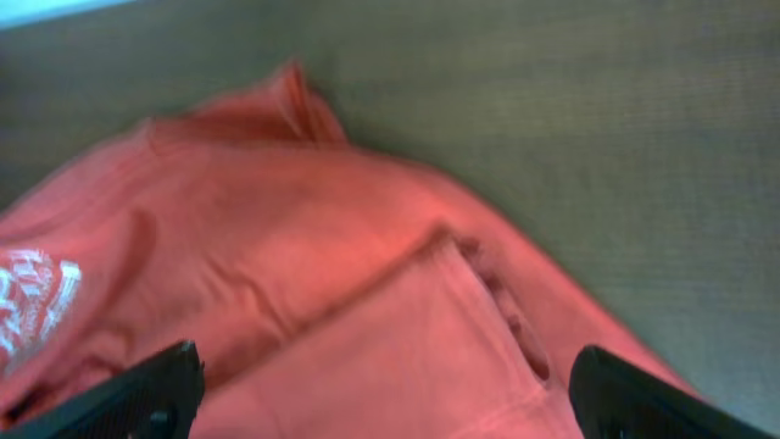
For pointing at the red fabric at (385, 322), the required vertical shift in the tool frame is down.
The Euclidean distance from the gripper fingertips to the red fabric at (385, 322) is 14.0 cm.
